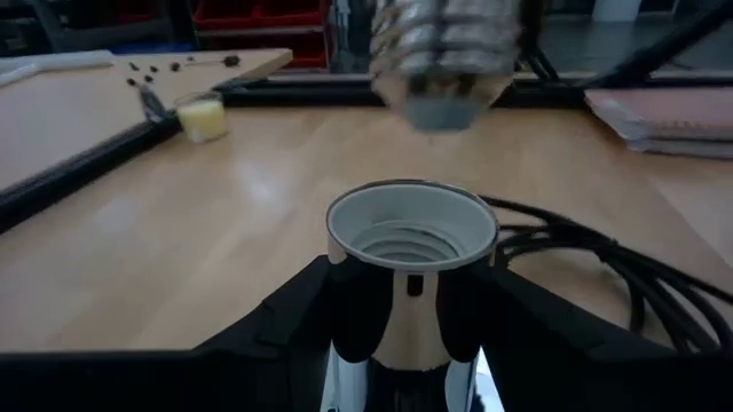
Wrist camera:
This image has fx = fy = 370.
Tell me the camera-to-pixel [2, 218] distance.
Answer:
28.0 centimetres.
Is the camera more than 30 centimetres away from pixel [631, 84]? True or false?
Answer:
True.
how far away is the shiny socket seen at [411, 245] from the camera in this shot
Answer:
9.7 centimetres.
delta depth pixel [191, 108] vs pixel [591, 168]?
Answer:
9.7 centimetres.
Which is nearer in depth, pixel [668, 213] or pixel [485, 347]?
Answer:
Pixel [485, 347].
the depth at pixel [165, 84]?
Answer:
66.7 centimetres.
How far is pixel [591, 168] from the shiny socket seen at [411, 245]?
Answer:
28.2 centimetres.
